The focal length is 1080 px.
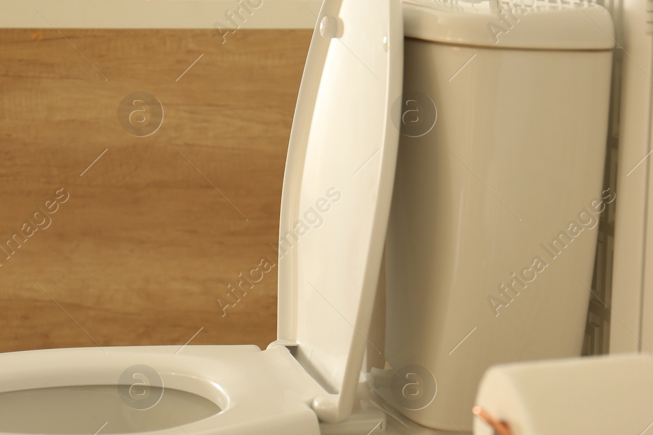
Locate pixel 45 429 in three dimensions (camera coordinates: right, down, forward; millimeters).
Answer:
(-290, 219, 1103)

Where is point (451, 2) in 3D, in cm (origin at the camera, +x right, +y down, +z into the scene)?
(11, -20, 101)

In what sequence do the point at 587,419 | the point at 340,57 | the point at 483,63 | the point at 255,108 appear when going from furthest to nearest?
the point at 255,108
the point at 340,57
the point at 483,63
the point at 587,419

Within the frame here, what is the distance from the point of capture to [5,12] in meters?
1.52

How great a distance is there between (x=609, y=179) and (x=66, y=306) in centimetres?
95

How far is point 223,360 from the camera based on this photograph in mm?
1115

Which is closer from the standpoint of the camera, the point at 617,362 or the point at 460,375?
the point at 617,362

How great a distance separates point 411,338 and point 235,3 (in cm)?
76

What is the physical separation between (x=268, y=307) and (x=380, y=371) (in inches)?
26.4

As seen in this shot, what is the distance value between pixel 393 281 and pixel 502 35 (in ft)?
0.89

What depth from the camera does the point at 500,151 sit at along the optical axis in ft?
3.03

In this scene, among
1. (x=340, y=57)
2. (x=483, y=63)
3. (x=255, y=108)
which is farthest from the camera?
(x=255, y=108)

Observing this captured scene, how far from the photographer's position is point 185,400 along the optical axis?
110 centimetres

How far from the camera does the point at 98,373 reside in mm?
1114

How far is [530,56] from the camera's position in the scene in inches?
36.0

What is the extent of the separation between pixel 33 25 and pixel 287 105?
1.29 ft

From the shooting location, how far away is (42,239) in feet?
5.31

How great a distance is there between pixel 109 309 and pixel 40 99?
1.12 feet

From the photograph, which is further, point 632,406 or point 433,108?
point 433,108

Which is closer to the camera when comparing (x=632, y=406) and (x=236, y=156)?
(x=632, y=406)

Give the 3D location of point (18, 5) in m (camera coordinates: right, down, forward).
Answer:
(-0.44, -0.30, 1.53)

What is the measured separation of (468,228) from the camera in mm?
935

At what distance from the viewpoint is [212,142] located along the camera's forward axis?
65.0 inches
